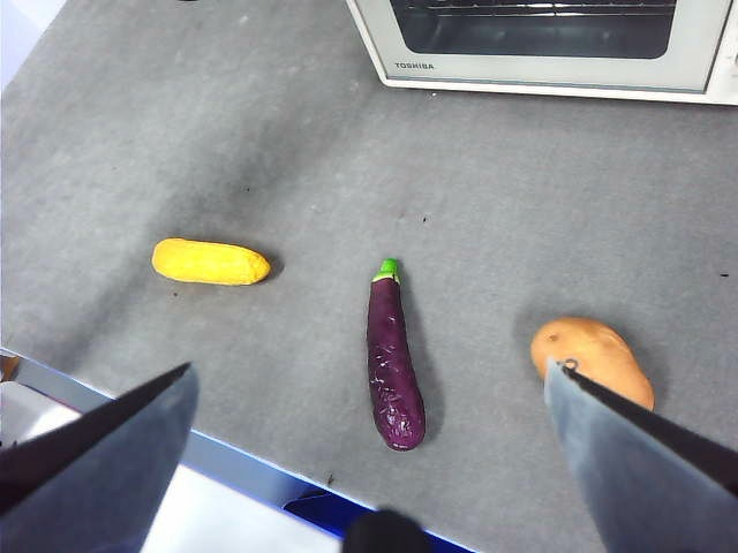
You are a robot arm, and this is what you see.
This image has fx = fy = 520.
| farther target (the potato at (590,358), the corn cob at (210,260)) | The corn cob. |
| width (the eggplant at (392,363)) | 3.6 centimeters. |
| range to the eggplant at (392,363) | 41.1 centimeters. |
| physical length of the eggplant at (392,363) | 15.2 centimeters. |
| the corn cob at (210,260) length estimate | 12.5 centimeters. |
| the corn cob at (210,260) grip opening | 4.0 centimeters. |
